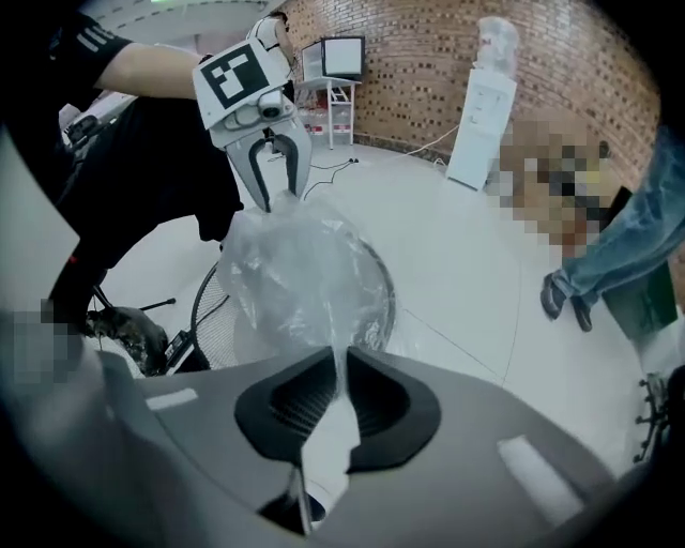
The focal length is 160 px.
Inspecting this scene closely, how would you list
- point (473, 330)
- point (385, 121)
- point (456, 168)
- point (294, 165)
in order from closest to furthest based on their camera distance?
point (294, 165), point (473, 330), point (456, 168), point (385, 121)

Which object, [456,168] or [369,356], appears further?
[456,168]

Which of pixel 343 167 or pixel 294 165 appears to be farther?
pixel 343 167

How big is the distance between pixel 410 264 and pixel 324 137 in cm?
183.2

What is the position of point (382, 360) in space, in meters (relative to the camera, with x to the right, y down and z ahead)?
(0.023, 0.053, 0.085)

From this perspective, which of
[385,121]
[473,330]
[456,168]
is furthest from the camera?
[385,121]

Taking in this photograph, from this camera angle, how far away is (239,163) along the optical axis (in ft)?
0.51

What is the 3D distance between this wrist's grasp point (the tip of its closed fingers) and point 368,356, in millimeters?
28

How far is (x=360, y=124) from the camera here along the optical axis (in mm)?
1532

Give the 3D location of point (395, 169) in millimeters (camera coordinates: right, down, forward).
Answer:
(409, -762, 1100)

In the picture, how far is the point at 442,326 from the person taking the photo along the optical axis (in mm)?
389

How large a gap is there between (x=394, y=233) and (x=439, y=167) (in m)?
1.20

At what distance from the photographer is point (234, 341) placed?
380mm

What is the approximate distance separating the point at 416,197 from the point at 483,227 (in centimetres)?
39.4

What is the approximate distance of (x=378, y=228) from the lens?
64.4 centimetres

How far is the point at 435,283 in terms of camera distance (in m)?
0.48

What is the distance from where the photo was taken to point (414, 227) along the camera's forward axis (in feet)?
2.13

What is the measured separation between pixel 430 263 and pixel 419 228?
199mm

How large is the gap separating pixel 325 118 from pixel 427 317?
2.07 meters

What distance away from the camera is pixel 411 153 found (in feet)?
4.63

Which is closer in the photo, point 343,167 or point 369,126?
point 343,167

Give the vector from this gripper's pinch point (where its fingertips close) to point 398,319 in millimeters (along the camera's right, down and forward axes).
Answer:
(158, 86, 304)

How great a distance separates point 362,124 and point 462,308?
2.13m

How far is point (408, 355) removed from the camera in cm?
35.0

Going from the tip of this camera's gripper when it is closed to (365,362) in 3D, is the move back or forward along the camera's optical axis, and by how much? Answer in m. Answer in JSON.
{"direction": "back", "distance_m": 0.022}

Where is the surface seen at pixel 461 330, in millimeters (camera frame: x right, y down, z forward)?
(336, 175, 377)

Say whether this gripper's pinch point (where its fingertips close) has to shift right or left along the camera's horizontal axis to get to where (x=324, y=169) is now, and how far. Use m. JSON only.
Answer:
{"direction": "left", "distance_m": 0.126}
